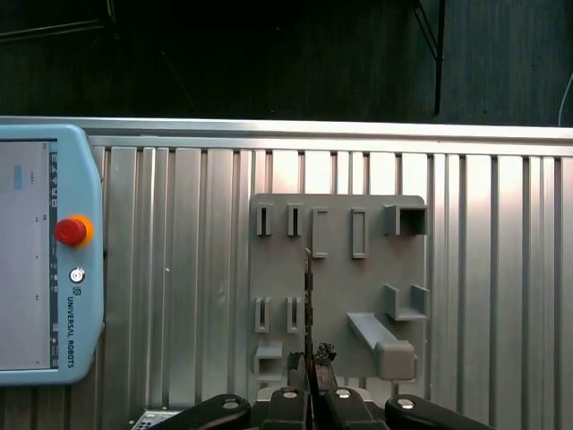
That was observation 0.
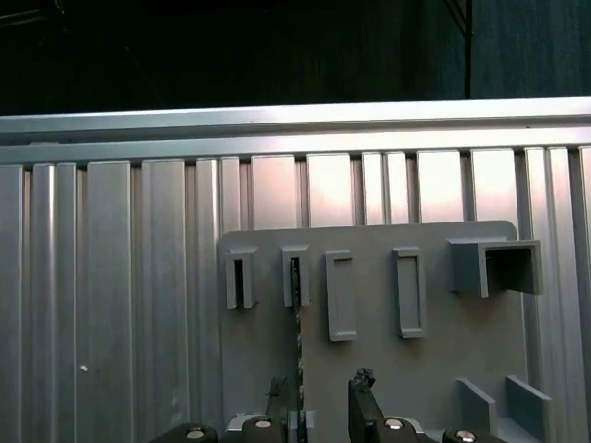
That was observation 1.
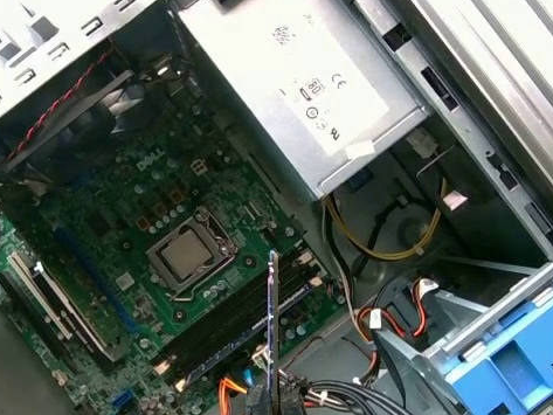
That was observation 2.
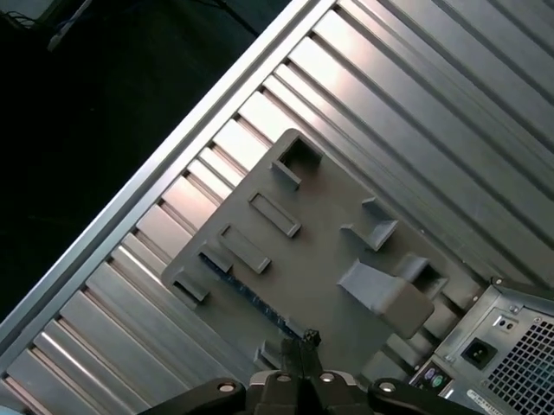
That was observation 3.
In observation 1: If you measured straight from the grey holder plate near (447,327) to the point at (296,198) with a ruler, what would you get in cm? 13.7 centimeters.
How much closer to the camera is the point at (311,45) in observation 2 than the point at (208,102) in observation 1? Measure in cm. 79.8 centimeters.
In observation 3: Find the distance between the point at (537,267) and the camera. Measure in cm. 35.7 centimeters.
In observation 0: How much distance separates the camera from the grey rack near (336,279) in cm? 42.0 centimeters.
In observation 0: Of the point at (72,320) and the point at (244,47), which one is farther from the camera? The point at (244,47).
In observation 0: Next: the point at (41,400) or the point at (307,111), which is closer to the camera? The point at (41,400).
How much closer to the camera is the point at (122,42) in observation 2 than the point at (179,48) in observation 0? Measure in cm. 96.5 centimeters.
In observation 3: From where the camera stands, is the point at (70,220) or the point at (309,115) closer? The point at (309,115).
